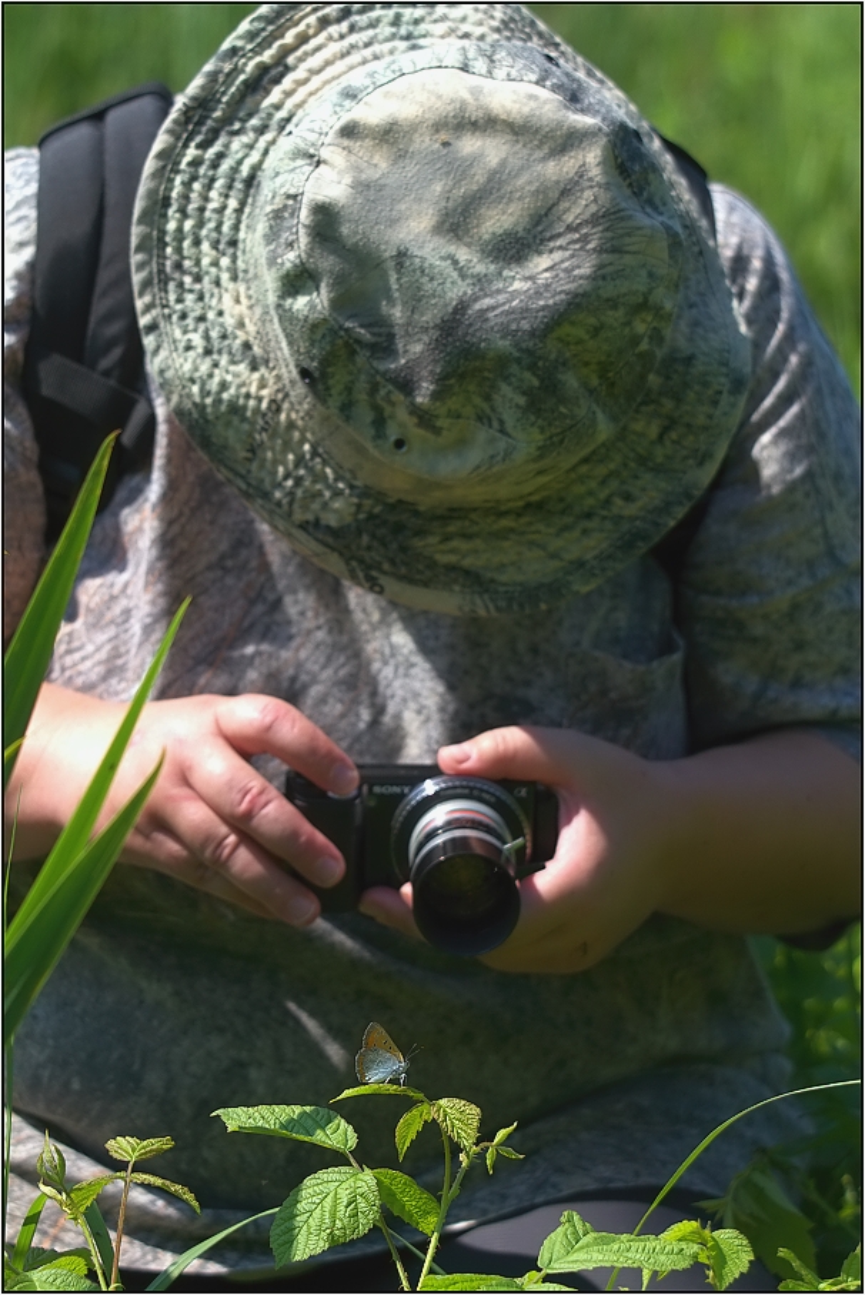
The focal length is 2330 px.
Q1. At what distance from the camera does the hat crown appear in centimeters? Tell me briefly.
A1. Close to 89.8 cm.

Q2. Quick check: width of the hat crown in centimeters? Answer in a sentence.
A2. It's about 16.9 cm across.

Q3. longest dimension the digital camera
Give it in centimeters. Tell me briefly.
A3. 11.6 cm or so.

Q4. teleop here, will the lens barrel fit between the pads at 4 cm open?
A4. no

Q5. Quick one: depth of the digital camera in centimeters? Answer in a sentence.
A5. The digital camera sits about 97.7 cm away.

